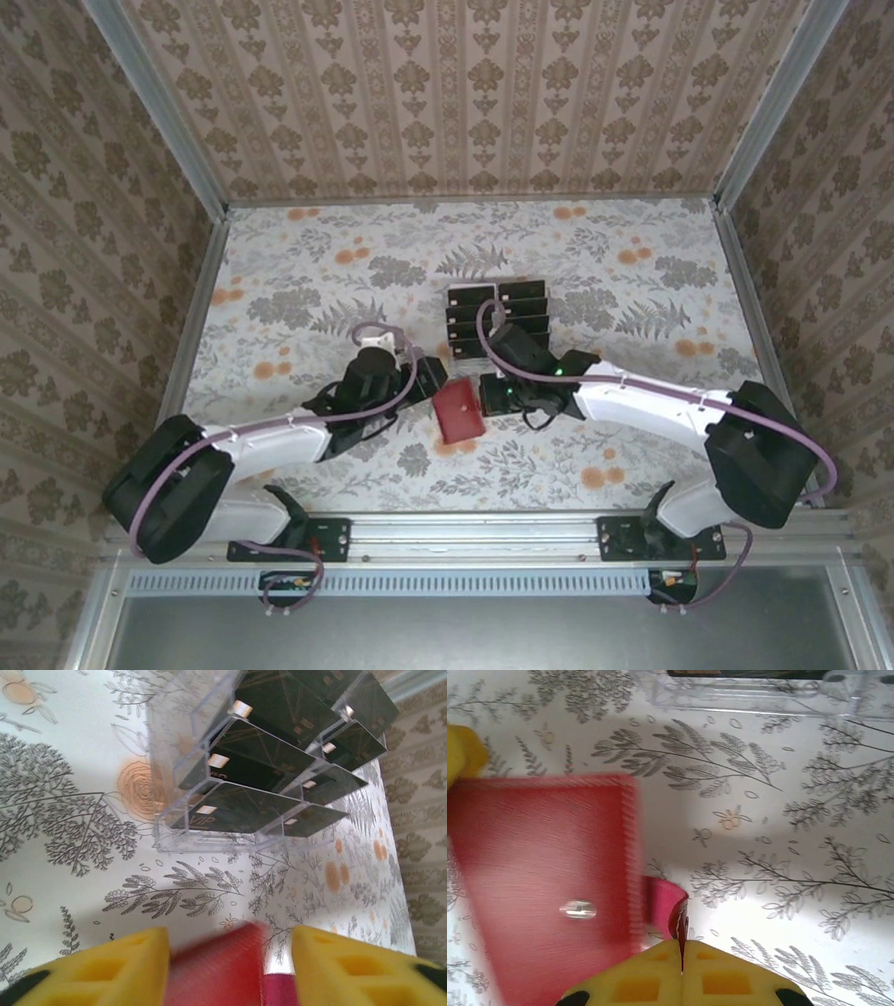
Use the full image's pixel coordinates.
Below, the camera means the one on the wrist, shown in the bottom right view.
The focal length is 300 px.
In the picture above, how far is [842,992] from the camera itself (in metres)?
0.137

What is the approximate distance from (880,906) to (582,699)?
19.5cm

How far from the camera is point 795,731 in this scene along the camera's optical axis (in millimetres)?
141

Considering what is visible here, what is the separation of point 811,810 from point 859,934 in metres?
0.060

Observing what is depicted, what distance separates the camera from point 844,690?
13.3 centimetres

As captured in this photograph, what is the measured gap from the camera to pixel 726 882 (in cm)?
15.6

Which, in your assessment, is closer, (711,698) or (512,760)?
(711,698)

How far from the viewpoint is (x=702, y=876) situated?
160 mm

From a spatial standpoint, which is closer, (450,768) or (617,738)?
(450,768)

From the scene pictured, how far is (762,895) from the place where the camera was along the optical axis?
0.149 m

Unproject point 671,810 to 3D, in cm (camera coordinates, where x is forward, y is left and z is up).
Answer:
(16.6, 0.0, 1.5)

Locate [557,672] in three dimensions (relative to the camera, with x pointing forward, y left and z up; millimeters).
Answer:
(191, 72, 105)

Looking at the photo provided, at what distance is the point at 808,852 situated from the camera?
0.141 meters

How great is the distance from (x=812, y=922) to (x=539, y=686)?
0.214 m

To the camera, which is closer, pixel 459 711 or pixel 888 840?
pixel 888 840

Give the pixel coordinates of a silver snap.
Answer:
(577,909)

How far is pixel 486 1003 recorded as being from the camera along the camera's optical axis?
22.4 cm

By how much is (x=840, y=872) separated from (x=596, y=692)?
166 mm
